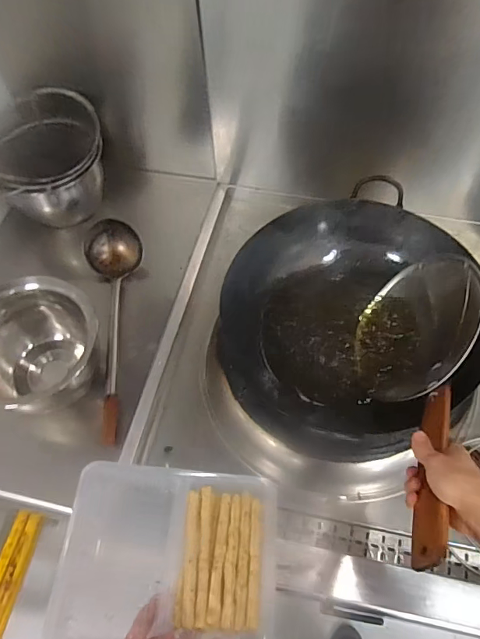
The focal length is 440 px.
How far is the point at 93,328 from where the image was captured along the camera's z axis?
31.53 inches

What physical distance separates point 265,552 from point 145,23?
4.398 ft

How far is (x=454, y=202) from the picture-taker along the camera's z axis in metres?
1.192

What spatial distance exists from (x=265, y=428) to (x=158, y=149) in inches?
37.05

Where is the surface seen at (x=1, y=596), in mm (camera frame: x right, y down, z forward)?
(-597, 699, 1022)

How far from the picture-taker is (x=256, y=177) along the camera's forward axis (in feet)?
4.234

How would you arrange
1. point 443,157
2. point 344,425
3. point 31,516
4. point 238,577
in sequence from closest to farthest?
point 238,577, point 344,425, point 31,516, point 443,157

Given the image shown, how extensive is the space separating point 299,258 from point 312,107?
64.6cm

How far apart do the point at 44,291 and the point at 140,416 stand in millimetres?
278

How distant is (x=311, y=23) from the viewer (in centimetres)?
130.5

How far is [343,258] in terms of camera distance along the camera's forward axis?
0.889 meters

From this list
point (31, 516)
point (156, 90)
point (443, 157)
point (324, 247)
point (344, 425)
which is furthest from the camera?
point (156, 90)

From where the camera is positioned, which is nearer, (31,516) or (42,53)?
(31,516)

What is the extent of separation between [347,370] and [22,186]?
76.8 centimetres

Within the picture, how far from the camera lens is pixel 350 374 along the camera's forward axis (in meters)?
0.799

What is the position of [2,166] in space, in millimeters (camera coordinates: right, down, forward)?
(-529, -324, 1093)

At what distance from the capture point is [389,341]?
2.756ft

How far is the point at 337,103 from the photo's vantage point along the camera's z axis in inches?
52.09

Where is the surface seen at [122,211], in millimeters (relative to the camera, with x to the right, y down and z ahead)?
(-335, -290, 1370)

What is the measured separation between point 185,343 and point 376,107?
824 mm

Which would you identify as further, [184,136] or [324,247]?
[184,136]

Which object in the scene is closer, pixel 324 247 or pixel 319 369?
pixel 319 369

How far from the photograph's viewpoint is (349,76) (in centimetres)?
130.9
